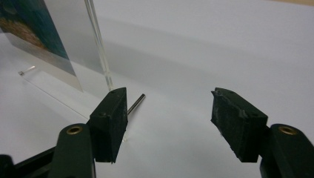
### Is it the case that the pin @ (136,102) is closer to the camera than pixel (117,33)?
Yes

### How much distance lies between the pin @ (136,102) and pixel (124,23), point to point (centimetres)? A rough figure will do.
23

### Where along the depth axis is pixel (184,96), counting from the camera (centimetres)? A rough figure will do.
23

### I'm trying to figure out if pixel (124,23) or pixel (43,118) is closer to the camera. Which?
pixel (43,118)

### Depth estimate for pixel (212,38), please. [centimetres] A rough figure will do.
31

### please estimate depth for pixel (273,144)
[centimetres] A rough figure will do.
6

### Depth reading at pixel (274,18) (centimetres)? A rough figure will do.
32

